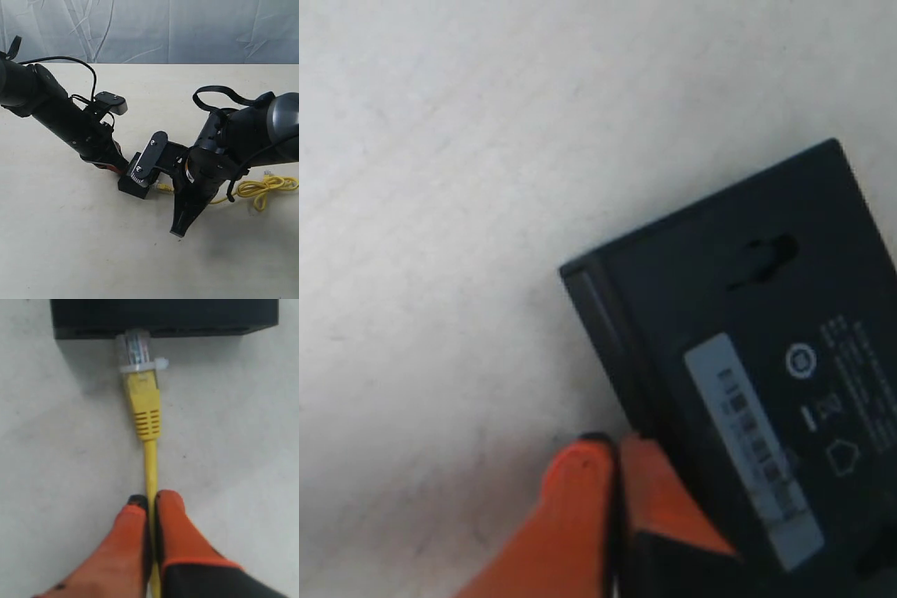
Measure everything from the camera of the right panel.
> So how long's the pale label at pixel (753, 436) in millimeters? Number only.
39
